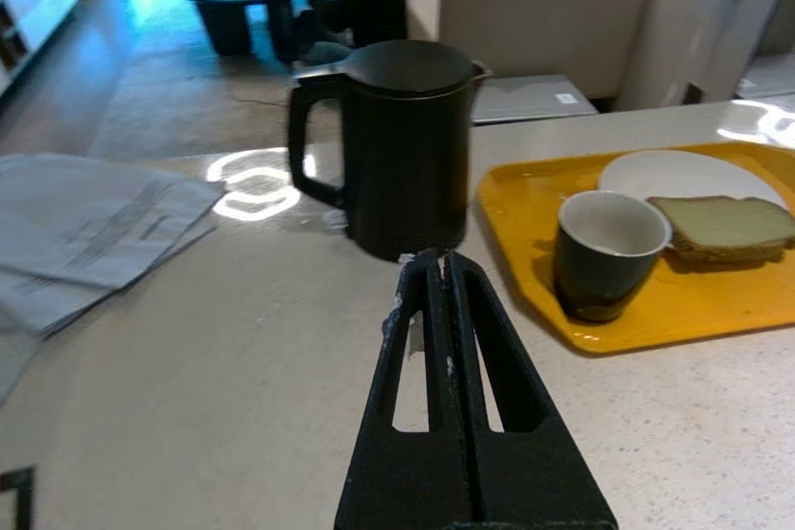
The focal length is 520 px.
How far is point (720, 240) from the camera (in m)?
0.52
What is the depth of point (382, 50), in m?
0.50
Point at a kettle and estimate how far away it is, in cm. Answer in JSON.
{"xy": [399, 148], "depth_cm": 48.9}
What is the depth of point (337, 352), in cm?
47.8
